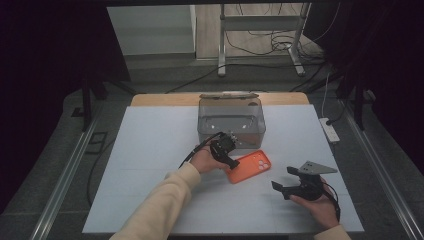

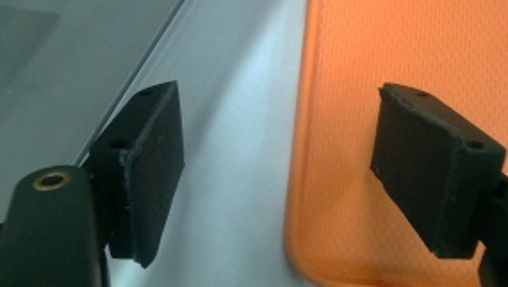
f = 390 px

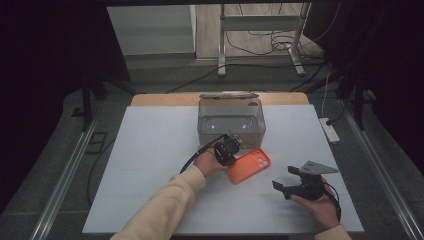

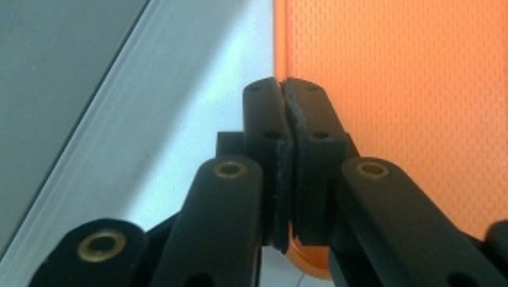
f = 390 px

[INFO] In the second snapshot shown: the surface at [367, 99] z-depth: 11.9 cm.
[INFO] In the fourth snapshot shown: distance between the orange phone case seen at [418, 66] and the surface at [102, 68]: 9.1 cm.
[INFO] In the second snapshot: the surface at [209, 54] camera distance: 12.2 cm.
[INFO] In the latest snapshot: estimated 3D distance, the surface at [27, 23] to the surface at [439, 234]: 12.8 cm.
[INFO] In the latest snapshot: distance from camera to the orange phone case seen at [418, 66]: 10.4 cm.
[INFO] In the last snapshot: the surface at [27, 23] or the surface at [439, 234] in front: The surface at [439, 234].
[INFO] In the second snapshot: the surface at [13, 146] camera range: 11.6 cm.
